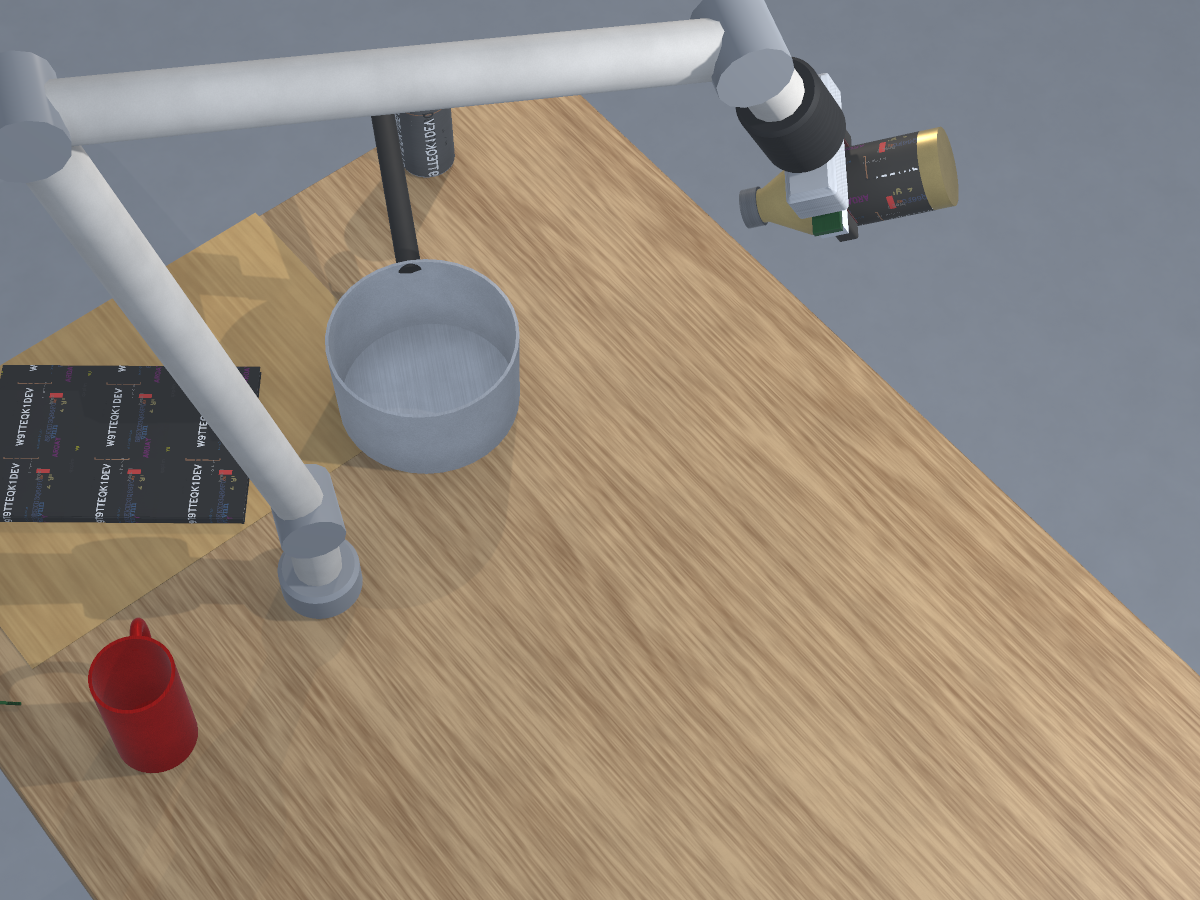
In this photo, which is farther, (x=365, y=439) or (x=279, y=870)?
(x=365, y=439)

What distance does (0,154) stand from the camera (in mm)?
1232

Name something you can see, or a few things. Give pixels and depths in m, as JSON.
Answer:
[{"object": "pot", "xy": [422, 348], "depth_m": 1.939}, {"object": "mug", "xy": [136, 686], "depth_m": 1.720}]

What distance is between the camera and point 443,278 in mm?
1897

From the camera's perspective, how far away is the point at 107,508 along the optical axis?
6.035ft

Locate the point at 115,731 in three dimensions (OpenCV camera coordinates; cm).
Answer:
(-38.3, 22.3, 166.0)

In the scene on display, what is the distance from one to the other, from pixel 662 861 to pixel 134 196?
1.63 metres

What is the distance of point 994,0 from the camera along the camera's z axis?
3184 millimetres

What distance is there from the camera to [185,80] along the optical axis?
4.131 feet

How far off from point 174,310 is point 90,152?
1690mm

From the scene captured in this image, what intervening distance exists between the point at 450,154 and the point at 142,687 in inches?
24.49

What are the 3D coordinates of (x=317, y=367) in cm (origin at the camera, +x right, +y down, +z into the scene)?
(-26.0, -7.6, 193.2)

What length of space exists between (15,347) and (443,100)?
1677 mm

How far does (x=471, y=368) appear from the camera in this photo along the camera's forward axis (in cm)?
192.7

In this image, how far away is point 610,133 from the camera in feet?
6.84

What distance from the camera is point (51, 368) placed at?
1.92 m

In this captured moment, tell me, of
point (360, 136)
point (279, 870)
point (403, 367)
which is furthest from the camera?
point (360, 136)

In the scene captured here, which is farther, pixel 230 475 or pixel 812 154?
pixel 230 475
